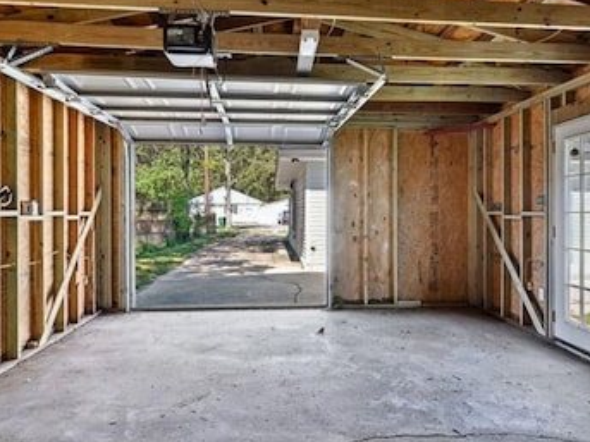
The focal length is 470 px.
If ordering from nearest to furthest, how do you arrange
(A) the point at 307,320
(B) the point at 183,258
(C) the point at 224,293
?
(A) the point at 307,320 → (C) the point at 224,293 → (B) the point at 183,258

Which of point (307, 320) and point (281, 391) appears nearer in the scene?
point (281, 391)

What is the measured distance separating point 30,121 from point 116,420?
114 inches

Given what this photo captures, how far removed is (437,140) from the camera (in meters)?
6.47

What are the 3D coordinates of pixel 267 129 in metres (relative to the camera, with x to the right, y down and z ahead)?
(-0.33, -1.13, 5.82)

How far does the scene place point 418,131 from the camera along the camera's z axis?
6.41 metres

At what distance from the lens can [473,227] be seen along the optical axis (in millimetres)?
6446

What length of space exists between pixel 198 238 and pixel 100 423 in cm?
1579

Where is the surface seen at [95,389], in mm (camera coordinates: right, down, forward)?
(-1440, 1213, 3489)

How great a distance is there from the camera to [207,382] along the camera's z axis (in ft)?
11.8

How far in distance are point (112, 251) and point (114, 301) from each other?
646 millimetres

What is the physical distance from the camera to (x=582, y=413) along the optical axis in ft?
9.93

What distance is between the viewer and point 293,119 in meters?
5.27

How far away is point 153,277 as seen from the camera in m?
9.30

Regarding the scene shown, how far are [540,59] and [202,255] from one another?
10.7 m

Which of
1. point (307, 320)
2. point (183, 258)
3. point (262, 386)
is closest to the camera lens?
point (262, 386)

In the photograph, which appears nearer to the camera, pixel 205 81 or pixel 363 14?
pixel 363 14

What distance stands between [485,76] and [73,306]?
16.5 ft

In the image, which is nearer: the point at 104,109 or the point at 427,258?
the point at 104,109

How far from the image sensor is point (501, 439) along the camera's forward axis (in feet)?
8.80

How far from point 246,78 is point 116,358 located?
268 cm

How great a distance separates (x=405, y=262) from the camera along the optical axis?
6.51 meters

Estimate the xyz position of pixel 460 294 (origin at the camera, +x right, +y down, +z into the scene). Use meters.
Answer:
(2.29, 1.01, 6.55)
